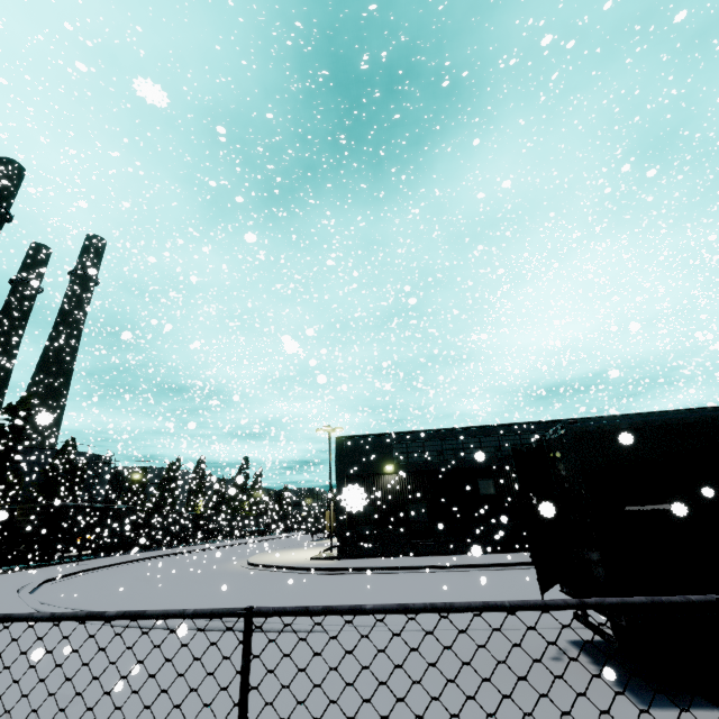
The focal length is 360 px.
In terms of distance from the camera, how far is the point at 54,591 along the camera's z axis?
1822 cm

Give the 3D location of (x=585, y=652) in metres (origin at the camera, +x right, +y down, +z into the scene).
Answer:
(4.01, 5.18, 6.36)

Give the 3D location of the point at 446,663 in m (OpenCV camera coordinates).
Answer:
(1.49, 5.22, 6.17)

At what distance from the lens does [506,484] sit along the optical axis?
23.6 metres

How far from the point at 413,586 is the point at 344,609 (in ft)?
50.4

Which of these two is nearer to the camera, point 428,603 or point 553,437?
point 428,603

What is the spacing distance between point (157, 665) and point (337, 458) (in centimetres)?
1906

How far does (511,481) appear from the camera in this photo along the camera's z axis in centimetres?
2362

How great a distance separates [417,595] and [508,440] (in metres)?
14.8

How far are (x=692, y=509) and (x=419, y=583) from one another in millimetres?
12535

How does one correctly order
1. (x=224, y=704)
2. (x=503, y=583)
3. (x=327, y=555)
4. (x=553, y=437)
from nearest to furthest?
(x=224, y=704) < (x=553, y=437) < (x=503, y=583) < (x=327, y=555)

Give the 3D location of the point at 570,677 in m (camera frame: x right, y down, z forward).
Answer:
(3.18, 4.80, 5.42)

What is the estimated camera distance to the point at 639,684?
5102mm

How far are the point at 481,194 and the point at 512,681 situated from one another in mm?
8273

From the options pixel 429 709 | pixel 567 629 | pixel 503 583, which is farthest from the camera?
pixel 503 583

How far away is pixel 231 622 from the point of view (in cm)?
948

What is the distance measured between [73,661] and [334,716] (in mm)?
6110

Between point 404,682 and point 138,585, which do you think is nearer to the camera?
point 404,682

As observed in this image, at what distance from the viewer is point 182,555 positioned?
1441 inches

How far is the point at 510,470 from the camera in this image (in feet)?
78.4

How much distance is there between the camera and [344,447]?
85.0 ft

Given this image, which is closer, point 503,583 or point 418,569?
point 503,583

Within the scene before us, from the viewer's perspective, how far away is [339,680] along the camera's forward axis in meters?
5.70
